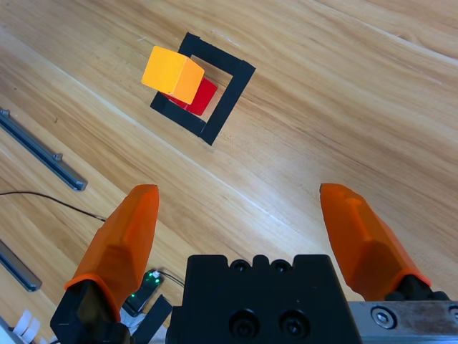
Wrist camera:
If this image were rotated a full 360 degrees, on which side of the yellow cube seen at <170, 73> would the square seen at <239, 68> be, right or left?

right

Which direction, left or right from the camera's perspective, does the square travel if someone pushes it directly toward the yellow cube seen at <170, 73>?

left

